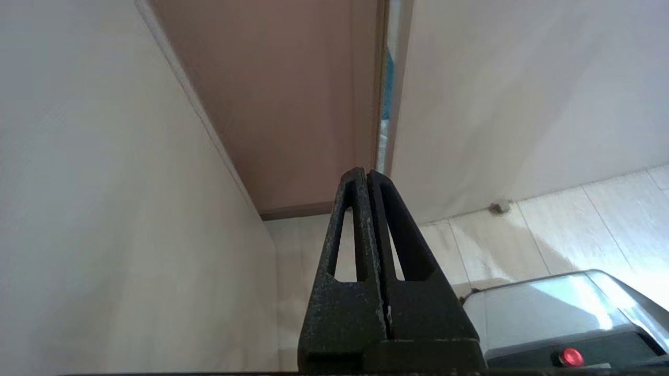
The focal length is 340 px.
The spot at pixel column 164, row 147 has a depth from the camera of 0.434 m.
The distance between the camera and the spot at pixel column 481, row 232 comes out to 0.941 m.
From where the picture was taken, the spot at pixel column 475, row 241 is about 0.931 m away.
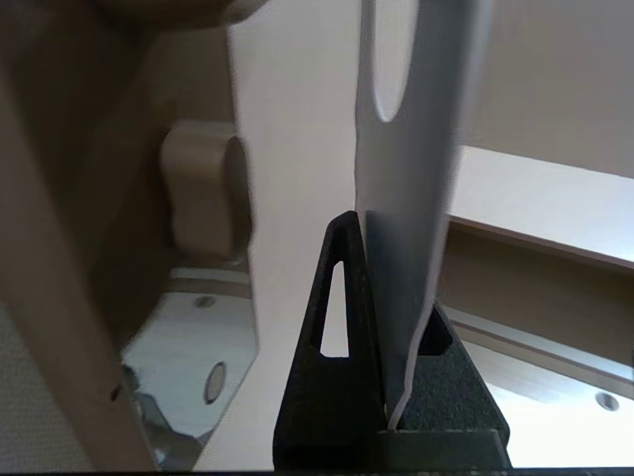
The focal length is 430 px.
The spot at pixel column 538, row 402 has a depth from the camera of 1.100 m.
The distance between the camera and the spot at pixel column 629, row 232 comes out to 1.052 m.
From where the picture was taken, the spot at pixel column 609, row 47 is about 1.113 m away.
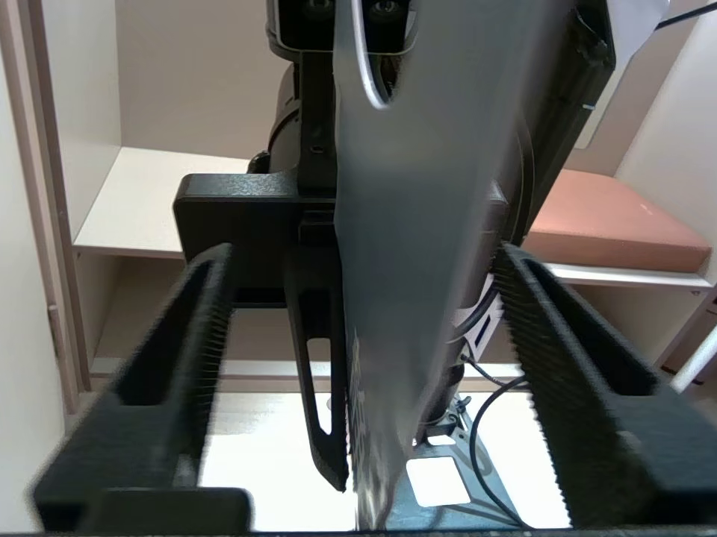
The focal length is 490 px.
The spot at pixel column 284, row 385 has a depth from the camera of 1.190 m.
The distance between the camera and the spot at pixel column 136, row 70 comes out to 1.169 m.
From where the picture was taken, the spot at pixel column 54, row 195 is about 0.826 m away.
